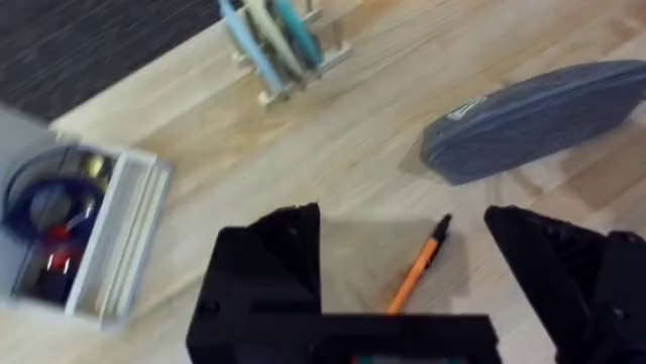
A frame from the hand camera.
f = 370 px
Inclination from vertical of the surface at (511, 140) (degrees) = 24
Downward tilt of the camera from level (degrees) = 77
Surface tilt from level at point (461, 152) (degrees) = 68
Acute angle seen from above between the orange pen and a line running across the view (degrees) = 56
